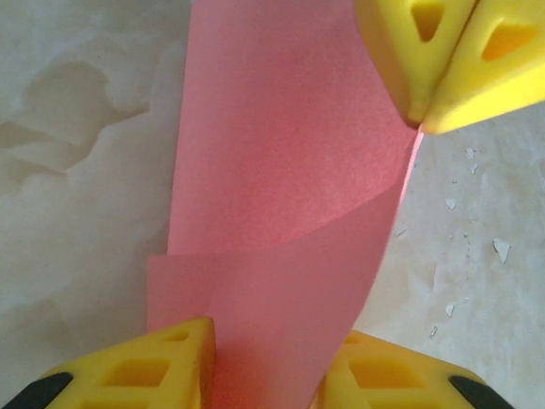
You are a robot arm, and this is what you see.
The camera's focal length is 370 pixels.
Question: Note to self: check how much farther the spot at pixel (528, 348) is from the camera than the spot at pixel (7, 322). I need it in mm.
Answer: Around 105 millimetres.

Question: At what distance from the camera does the spot at pixel (462, 177) appear in mm?
Answer: Around 208 millimetres.

Question: How far away does the spot at pixel (531, 151) sit from the point where this was shot in mm?
Answer: Around 268 millimetres.

